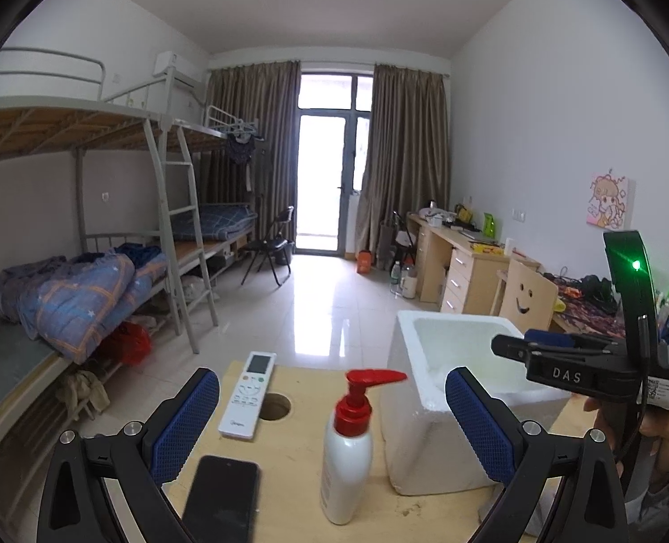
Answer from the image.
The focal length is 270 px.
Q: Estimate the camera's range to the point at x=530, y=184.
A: Looks like 160.2 centimetres.
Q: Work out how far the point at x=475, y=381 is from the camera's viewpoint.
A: 9.0 centimetres.
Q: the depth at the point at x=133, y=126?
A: Approximately 120.6 centimetres.
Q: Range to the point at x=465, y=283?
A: 163.8 centimetres from the camera.
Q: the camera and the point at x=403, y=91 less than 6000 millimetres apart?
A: Yep
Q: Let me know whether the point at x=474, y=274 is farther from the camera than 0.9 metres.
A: Yep
